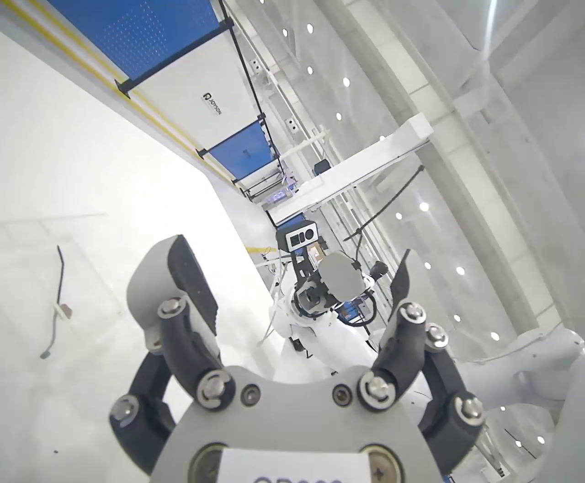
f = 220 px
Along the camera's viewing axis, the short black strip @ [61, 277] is 17 centimeters out.
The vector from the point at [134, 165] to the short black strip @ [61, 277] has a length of 27 centimeters.
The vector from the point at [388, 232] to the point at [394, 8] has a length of 465 centimeters.
